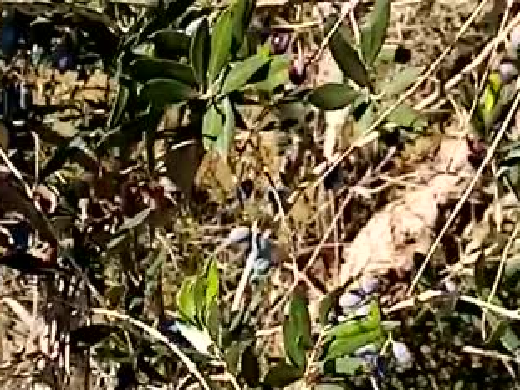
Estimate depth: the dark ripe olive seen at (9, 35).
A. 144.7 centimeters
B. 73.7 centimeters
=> A. 144.7 centimeters
